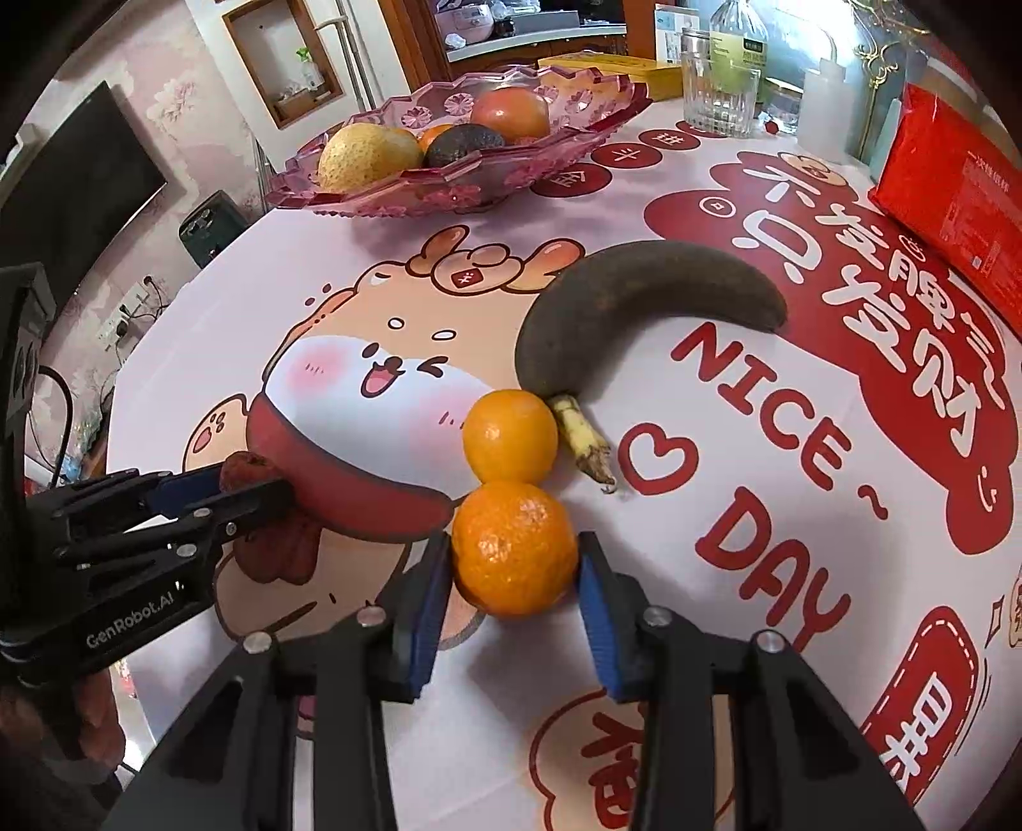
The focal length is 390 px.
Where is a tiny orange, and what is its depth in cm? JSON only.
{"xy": [512, 535], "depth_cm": 9.9}
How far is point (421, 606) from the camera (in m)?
0.08
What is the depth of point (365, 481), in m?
0.15
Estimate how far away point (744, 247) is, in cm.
18.0
